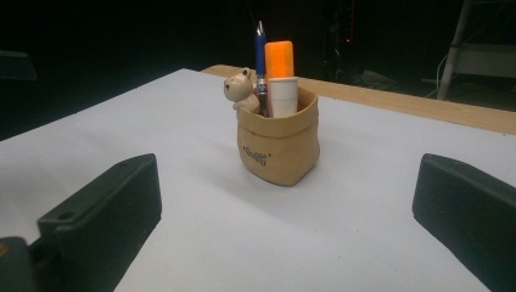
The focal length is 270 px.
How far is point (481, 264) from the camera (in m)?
0.065
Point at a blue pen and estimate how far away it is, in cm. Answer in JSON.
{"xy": [262, 55], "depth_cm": 26.0}
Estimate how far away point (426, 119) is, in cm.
32.5
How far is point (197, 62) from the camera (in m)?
1.306
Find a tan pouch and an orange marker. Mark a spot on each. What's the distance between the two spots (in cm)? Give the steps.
Tan pouch: pixel (278, 145), depth: about 23.1 cm
Orange marker: pixel (278, 59), depth: about 24.5 cm
Difference in the image plane: about 8.0 cm
Depth difference = 24.5 - 23.1 = 1.4 cm
Distance = sqrt(difference in the image plane^2 + depth difference^2) = sqrt(8.0^2 + 1.4^2) = 8.1 cm
